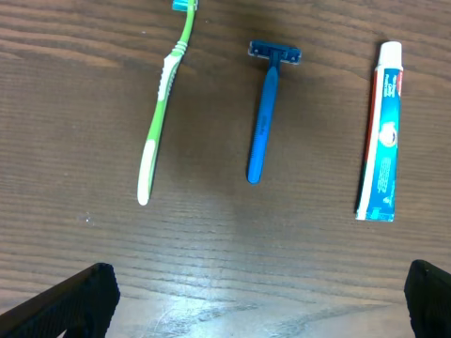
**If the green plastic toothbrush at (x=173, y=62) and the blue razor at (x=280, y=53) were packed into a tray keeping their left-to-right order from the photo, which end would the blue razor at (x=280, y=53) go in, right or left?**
right

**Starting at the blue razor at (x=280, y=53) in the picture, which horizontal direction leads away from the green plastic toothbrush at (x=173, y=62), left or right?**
right

